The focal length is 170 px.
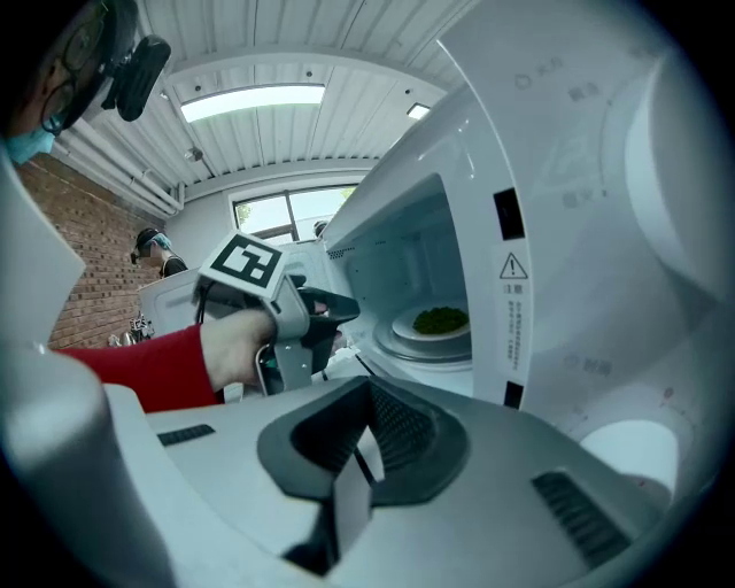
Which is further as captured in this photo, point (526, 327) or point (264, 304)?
point (264, 304)

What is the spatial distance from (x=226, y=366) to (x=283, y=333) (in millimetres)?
62

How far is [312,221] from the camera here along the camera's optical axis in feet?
8.658

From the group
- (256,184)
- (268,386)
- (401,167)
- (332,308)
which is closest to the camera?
(401,167)

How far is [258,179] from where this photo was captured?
207.5cm

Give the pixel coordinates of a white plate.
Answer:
[405, 334]

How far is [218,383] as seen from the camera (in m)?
0.116

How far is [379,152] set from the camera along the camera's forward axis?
7.785 ft

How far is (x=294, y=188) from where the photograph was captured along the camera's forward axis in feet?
8.135

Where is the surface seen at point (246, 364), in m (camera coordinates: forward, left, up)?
(0.132, 0.109, -0.067)

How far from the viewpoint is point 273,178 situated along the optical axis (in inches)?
85.92

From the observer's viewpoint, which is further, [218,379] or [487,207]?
[218,379]

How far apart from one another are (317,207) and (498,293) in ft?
9.967

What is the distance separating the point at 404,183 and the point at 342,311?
0.174 metres

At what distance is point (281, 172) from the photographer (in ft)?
6.982

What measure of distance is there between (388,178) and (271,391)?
203 mm

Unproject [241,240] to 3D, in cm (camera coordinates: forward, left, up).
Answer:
(15.4, 12.9, 5.2)

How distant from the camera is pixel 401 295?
0.446 metres
